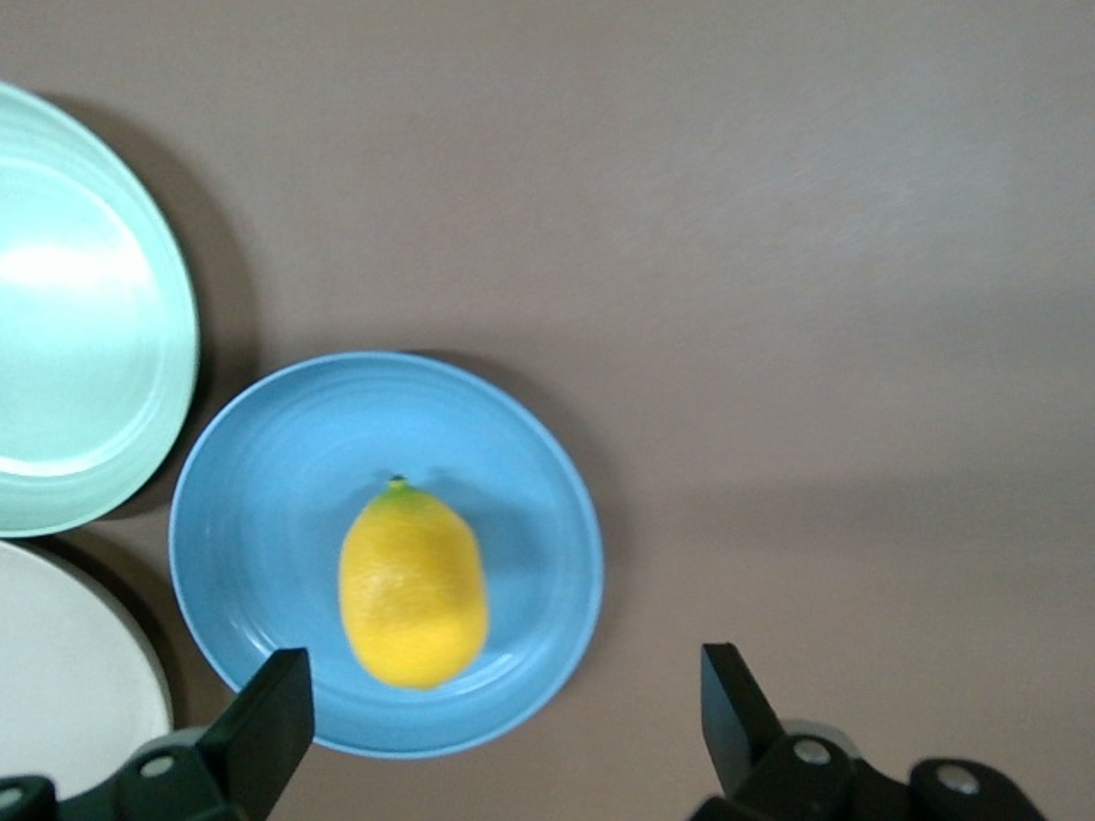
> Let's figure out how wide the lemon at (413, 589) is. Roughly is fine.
0.06m
